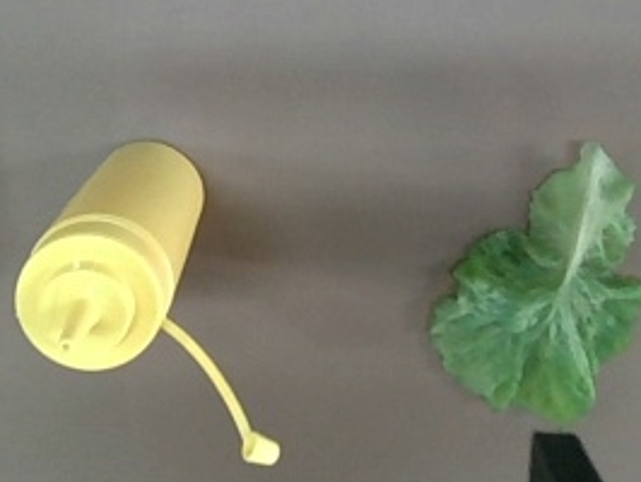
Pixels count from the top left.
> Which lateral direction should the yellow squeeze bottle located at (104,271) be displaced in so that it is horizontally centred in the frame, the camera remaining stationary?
Right.
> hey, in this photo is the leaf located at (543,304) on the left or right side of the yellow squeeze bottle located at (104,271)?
Right.
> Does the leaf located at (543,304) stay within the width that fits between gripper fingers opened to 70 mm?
Nope.
